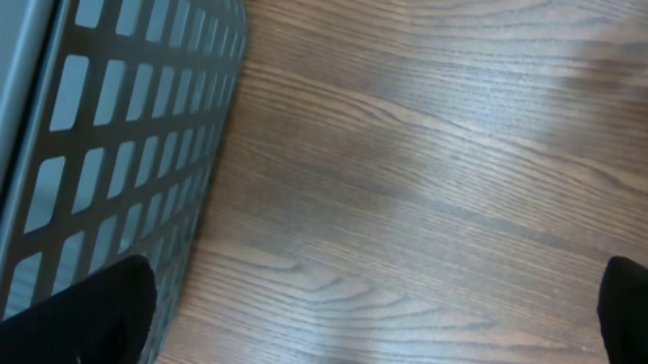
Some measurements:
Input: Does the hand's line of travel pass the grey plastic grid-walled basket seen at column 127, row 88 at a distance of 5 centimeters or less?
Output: no
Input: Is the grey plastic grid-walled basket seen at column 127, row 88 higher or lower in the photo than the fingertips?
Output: The grey plastic grid-walled basket seen at column 127, row 88 is higher in the photo.
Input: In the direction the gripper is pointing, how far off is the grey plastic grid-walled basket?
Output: The axial distance from the jaws to the grey plastic grid-walled basket is 9.6 centimeters.
